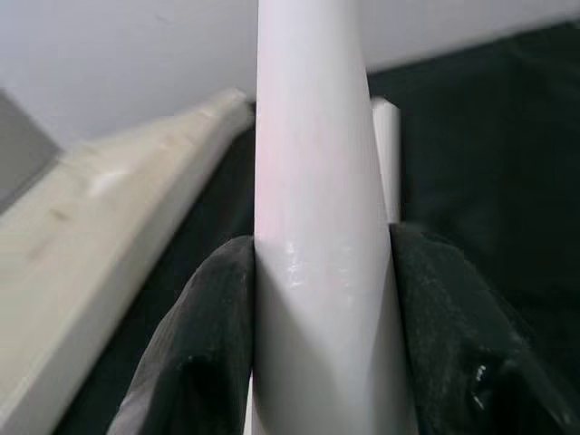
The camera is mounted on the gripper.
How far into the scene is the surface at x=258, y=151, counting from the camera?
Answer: 99 millimetres
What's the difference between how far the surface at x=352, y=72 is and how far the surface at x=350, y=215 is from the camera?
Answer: 23 millimetres
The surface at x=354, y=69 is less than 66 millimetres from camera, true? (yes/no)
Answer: No
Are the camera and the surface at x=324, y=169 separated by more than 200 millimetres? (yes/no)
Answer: No
